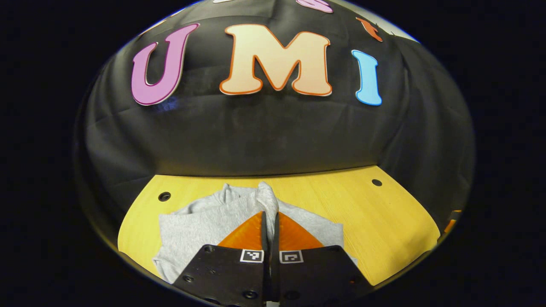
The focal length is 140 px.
From the viewpoint of this photo, the grey zip-neck sweatshirt at pixel (201, 221) is 0.244 m away.
The surface at (372, 205) lies at roughly 0.339 m from the camera.
The range from the camera to the surface at (370, 73) is 0.354 m.
For the surface at (173, 127) versus the surface at (253, 243), closer to the camera is the surface at (253, 243).
The distance from the camera to the surface at (293, 154) comes out to 0.459 m.
In camera coordinates, the surface at (300, 161) has a depth of 0.476 m.
The distance from the camera to the surface at (319, 174) comes out to 0.510 m.
The distance from the grey zip-neck sweatshirt at pixel (201, 221) to the surface at (300, 161) is 0.376 m.
